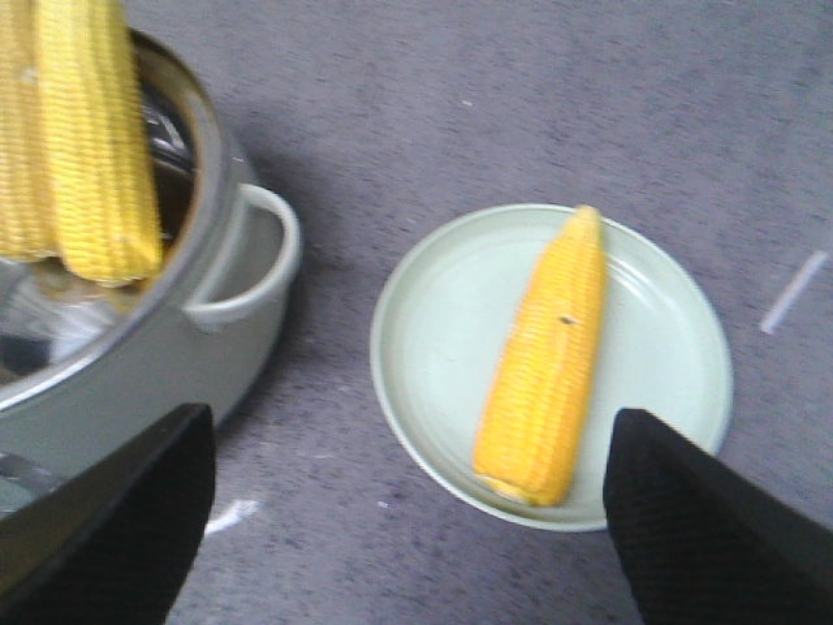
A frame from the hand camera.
Q1. The light green plate, left of the hand or right of it?
A1. Horizontally, the light green plate is offset from the gripper to the right.

Q2. How far is the corn at (527, 442) from where the fingertips are? (in millimeters)
A2. The corn at (527, 442) is located 209 mm from the end effector's fingertips.

Q3. How far must the end effector move forward until its tips are level with the light green plate? (in millimeters)
A3. In the pointing direction, the distance still to close between the jaws and the light green plate is 269 mm.

